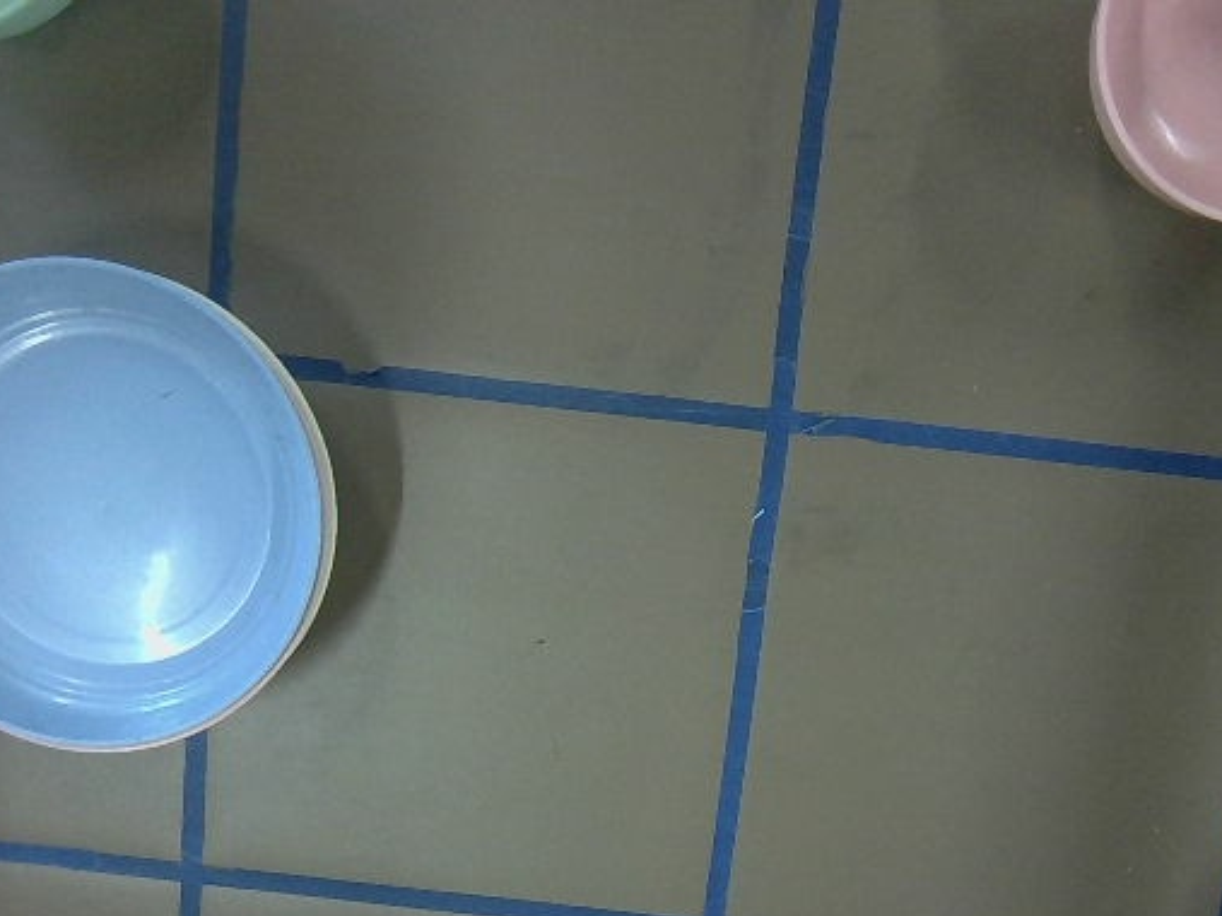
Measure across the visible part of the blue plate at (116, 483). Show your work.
Real size ≈ 20.2 cm
Opposite edges: (113, 266), (113, 748)
Apparent size = 748 - 266 = 482 px
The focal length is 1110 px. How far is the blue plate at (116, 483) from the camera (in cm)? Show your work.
Depth = focal length · real size / apparent size = 1110 · 20.2 / 482 = 46.5 cm
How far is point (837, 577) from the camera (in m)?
0.497
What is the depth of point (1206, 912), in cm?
52.0
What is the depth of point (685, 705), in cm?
50.8
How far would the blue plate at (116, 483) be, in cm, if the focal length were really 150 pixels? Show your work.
Depth = focal length · real size / apparent size = 150 · 20.2 / 482 = 6.3 cm
